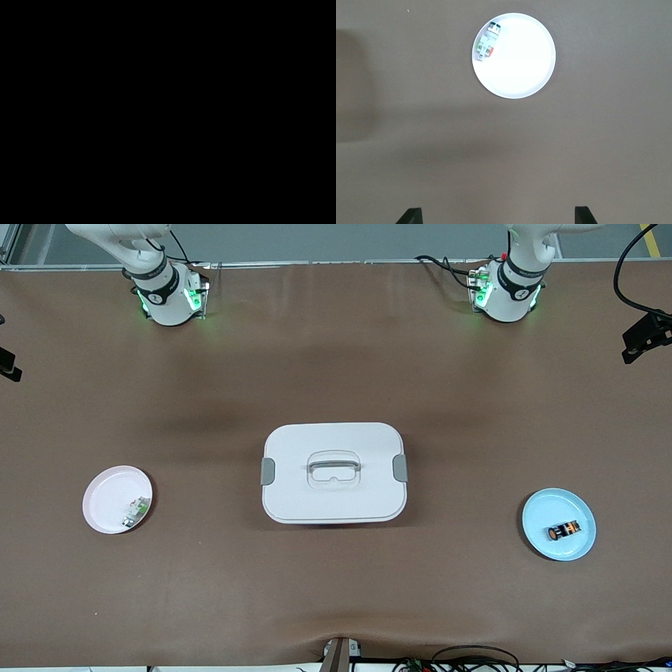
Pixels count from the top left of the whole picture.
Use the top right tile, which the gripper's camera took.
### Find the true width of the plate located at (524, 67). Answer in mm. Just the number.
186

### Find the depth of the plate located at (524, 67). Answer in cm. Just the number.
58.7

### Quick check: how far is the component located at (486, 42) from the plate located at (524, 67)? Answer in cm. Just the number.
10.4

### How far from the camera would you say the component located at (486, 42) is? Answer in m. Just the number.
0.543

